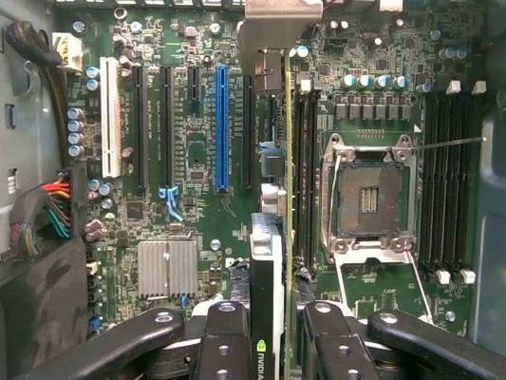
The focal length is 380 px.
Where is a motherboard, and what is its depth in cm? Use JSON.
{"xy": [176, 140], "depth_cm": 28.4}
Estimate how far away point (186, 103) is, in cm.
28.2
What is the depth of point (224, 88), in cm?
27.4
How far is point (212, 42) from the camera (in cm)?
28.0
